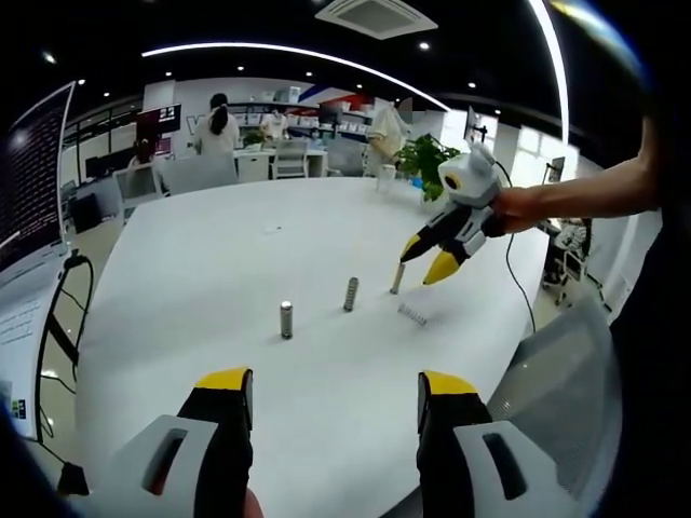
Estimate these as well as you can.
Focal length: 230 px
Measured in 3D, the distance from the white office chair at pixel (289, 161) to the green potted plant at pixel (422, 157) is 98.2 inches.
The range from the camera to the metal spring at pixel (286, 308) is 10.4 inches.
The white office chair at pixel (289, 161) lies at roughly 110.6 inches from the camera.
